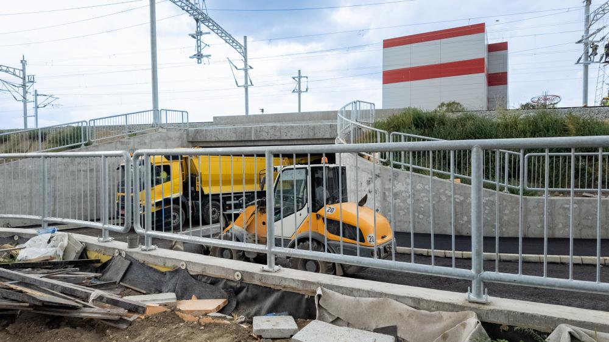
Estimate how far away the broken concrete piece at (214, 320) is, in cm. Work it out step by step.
Edge pixels: (198, 320), (229, 321)
True size ≈ 27.9 cm
Size in pixels = √((229 - 198)² + (321 - 320)²) = 31 px
Focal length ≈ 410 px
Distance from the camera = focal length · true size / size in pixels = 410 · 27.9 / 31 = 369.0 cm
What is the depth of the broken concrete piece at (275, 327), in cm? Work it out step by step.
Edge pixels: (252, 327), (298, 327)
True size ≈ 37.6 cm
Size in pixels = 298 - 252 = 46 px
Distance from the camera = focal length · true size / size in pixels = 410 · 37.6 / 46 = 335.1 cm
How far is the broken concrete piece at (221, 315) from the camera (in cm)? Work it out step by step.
Edge pixels: (207, 314), (232, 317)
True size ≈ 24.0 cm
Size in pixels = √((232 - 207)² + (317 - 314)²) = 25 px
Distance from the camera = focal length · true size / size in pixels = 410 · 24.0 / 25 = 393.6 cm
